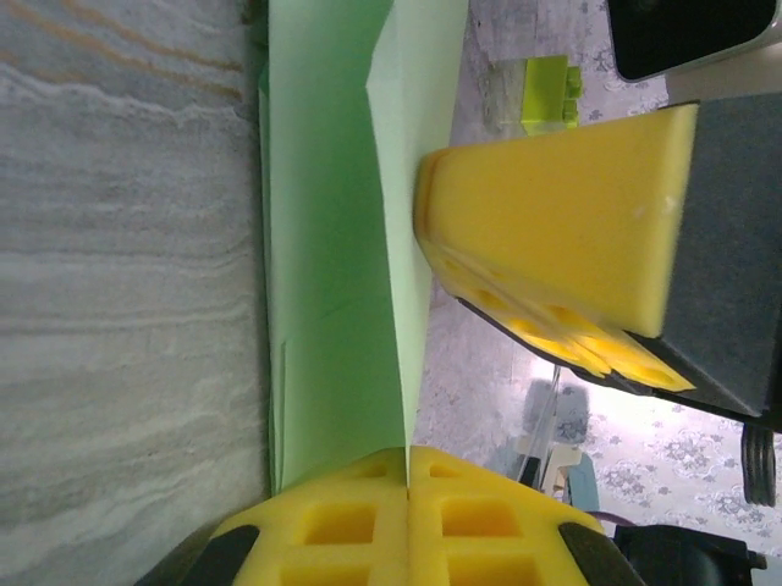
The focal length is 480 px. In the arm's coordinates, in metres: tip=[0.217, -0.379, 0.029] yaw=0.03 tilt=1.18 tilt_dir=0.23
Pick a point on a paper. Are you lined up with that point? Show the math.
Paper: at (348, 274)
Where the gripper would land if lowered vertically: (330, 455)
Error right in the image: about -0.003 m
Error up in the image: about 0.039 m
Image right, in the arm's axes = (cos(yaw), sin(yaw)) = (cos(0.03), sin(0.03)) = (1.000, 0.030)
Image up, in the arm's axes = (-sin(yaw), cos(yaw)) = (-0.030, 1.000)
Move = error right * image right + error up * image up = -0.003 * (1.000, 0.030) + 0.039 * (-0.030, 1.000) = (-0.004, 0.039) m
New position = tip + move = (0.217, -0.379) + (-0.004, 0.039) = (0.213, -0.340) m
Length of the move = sqrt((-0.004)^2 + 0.039^2) = 0.039 m
Lined up (within 0.02 m)? 0.039 >= 0.02, so no
